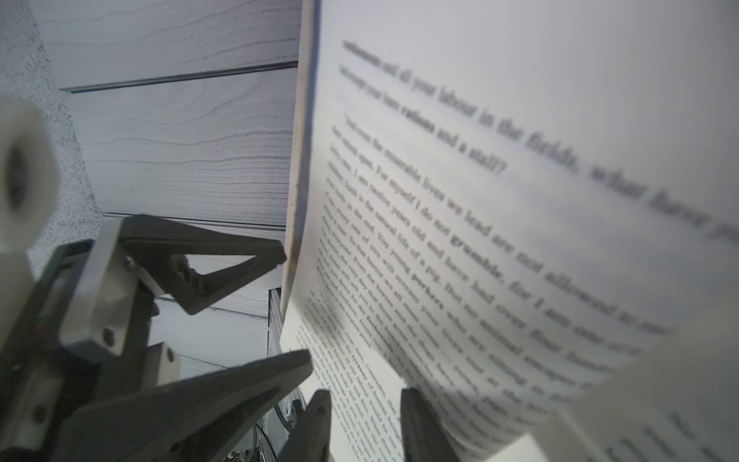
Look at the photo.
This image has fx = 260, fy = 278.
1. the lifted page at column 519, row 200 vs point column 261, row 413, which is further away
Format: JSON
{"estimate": "point column 261, row 413"}
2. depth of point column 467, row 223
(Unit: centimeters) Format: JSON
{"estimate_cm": 6.1}
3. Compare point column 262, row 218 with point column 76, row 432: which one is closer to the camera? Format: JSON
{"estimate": "point column 76, row 432"}
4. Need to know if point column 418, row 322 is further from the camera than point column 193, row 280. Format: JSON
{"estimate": false}
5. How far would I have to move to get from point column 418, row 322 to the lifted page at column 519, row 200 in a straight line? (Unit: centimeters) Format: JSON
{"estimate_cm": 4.6}
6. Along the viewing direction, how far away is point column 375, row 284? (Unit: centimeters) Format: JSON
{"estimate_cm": 9.4}
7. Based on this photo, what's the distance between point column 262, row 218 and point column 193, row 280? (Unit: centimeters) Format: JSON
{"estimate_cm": 25.3}
